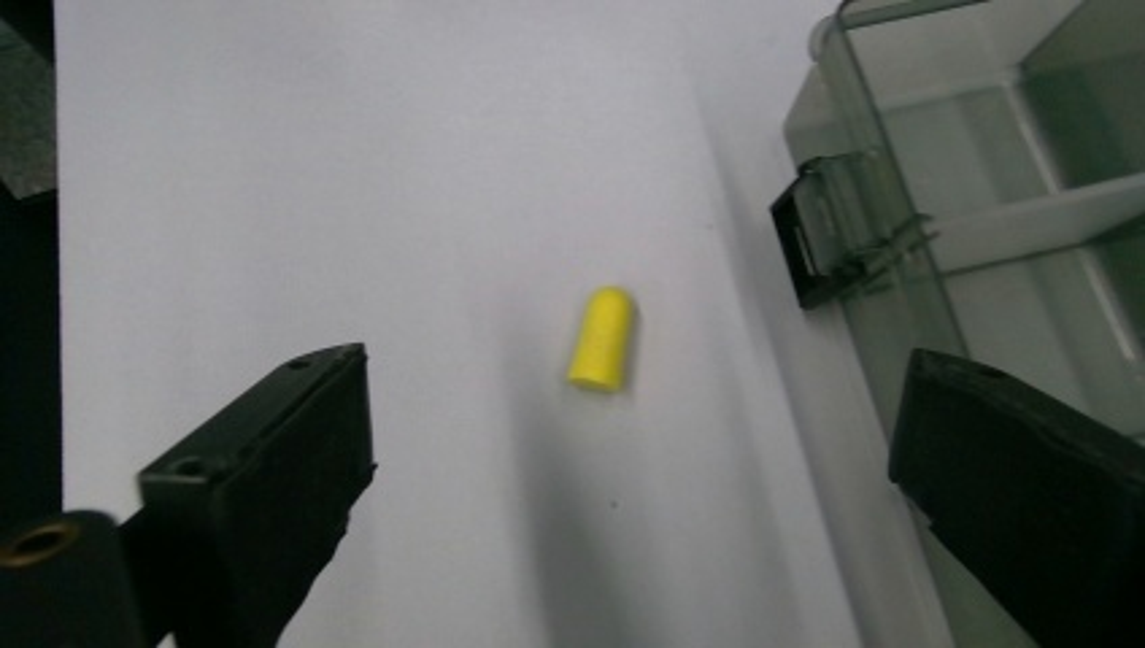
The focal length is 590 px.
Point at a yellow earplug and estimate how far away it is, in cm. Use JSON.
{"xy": [608, 311], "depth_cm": 13.7}
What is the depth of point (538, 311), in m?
0.148
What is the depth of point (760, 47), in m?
0.163
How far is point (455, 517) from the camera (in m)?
0.138
